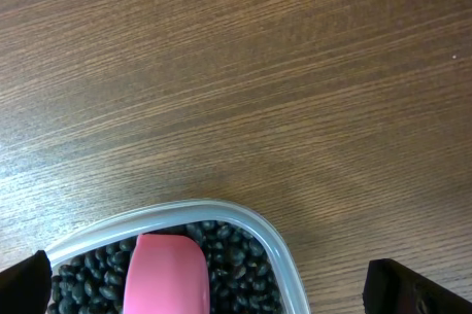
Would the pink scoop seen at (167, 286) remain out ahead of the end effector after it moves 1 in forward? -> Yes
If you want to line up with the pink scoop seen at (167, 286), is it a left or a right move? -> From what I can see, left.
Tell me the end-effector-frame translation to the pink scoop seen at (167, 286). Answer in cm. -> It's 2.3 cm left, 6.0 cm down and 5.2 cm forward in the gripper's frame.
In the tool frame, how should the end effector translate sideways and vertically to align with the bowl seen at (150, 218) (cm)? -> In the gripper frame, pointing the fingers straight at the bowl seen at (150, 218) calls for a shift of 3.3 cm left and 3.4 cm down.
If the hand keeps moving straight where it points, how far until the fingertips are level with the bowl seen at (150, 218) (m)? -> Roughly 0.073 m.
